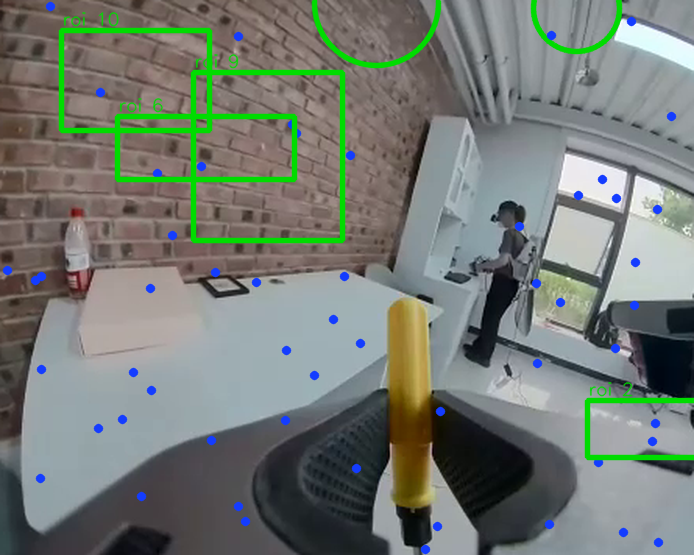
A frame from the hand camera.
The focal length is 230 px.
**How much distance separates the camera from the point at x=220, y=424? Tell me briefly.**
315 mm, roughly.

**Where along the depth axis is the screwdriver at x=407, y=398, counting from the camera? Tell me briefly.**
Close to 96 mm.

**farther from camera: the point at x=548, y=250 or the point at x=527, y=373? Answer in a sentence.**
The point at x=548, y=250 is further.

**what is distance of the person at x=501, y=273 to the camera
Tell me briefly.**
Depth: 1736 mm.

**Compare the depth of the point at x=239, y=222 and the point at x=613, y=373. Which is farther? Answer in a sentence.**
That would be the point at x=613, y=373.

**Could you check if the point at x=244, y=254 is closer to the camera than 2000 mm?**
yes

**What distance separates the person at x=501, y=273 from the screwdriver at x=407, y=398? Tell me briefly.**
Somewhere around 2091 mm.

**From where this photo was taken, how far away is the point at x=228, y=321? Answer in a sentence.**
It's about 585 mm away.

